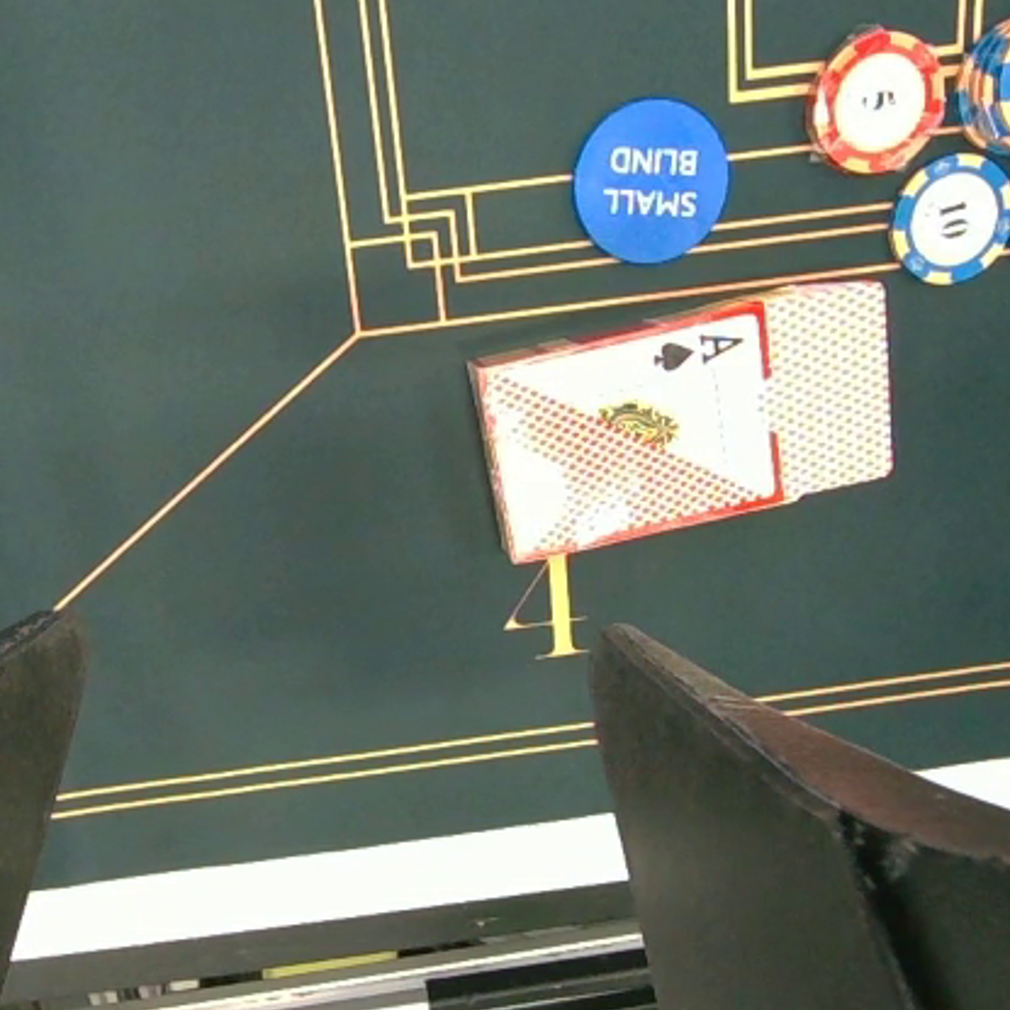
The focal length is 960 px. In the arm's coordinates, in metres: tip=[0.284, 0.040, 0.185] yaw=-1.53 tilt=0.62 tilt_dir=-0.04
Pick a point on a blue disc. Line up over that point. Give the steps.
Blue disc: pixel (653, 169)
Where the gripper would land: (328, 443)
Offset right in the picture ~ 0.101 m
Offset up in the picture ~ 0.086 m
Picture right, in the arm's axes = (cos(yaw), sin(yaw)) = (cos(-1.53), sin(-1.53)) = (0.041, -0.999)
Picture up, in the arm's axes = (-sin(yaw), cos(yaw)) = (0.999, 0.041)
Move = offset right * picture right + offset up * picture up = 0.101 * (0.041, -0.999) + 0.086 * (0.999, 0.041) = (0.090, -0.097) m
New position = tip + move = (0.284, 0.040) + (0.090, -0.097) = (0.374, -0.057) m
Distance to move = sqrt(0.090**2 + (-0.097)**2) = 0.132 m
Lined up before moving (within 0.02 m)? 0.132 >= 0.02, so no
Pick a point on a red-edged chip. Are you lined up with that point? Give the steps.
Red-edged chip: pixel (874, 108)
Where the gripper would land: (328, 443)
Offset right in the picture ~ 0.167 m
Offset up in the picture ~ 0.104 m
Picture right, in the arm's axes = (cos(yaw), sin(yaw)) = (cos(-1.53), sin(-1.53)) = (0.041, -0.999)
Picture up, in the arm's axes = (-sin(yaw), cos(yaw)) = (0.999, 0.041)
Move = offset right * picture right + offset up * picture up = 0.167 * (0.041, -0.999) + 0.104 * (0.999, 0.041) = (0.111, -0.163) m
New position = tip + move = (0.284, 0.040) + (0.111, -0.163) = (0.395, -0.123) m
Distance to move = sqrt(0.111**2 + (-0.163)**2) = 0.197 m
Lined up (within 0.02 m)? 0.197 >= 0.02, so no
